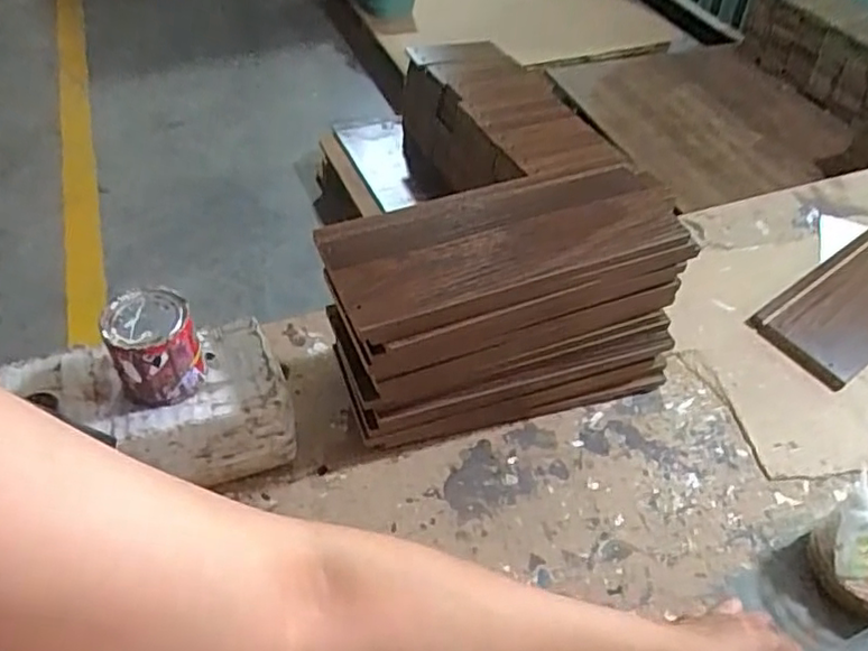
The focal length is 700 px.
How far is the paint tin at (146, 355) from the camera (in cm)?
54.4
